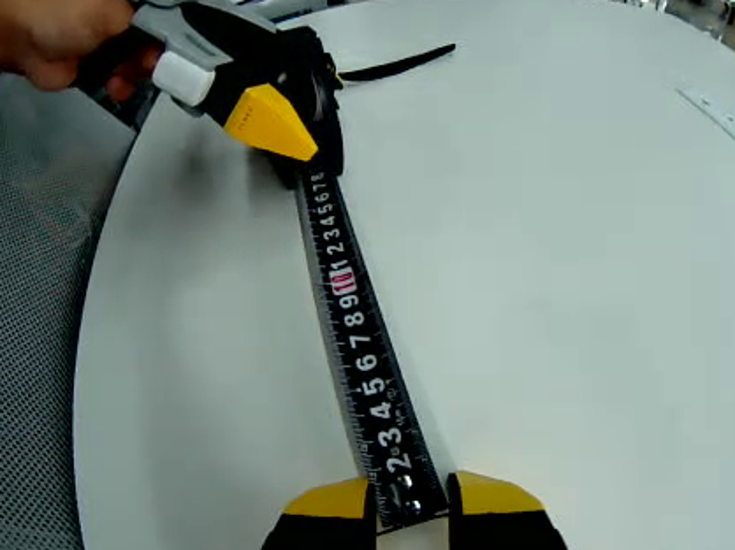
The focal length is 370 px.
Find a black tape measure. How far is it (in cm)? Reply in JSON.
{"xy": [396, 461], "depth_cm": 11.6}
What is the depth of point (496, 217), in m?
0.191
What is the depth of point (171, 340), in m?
0.162
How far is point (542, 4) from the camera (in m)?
0.454
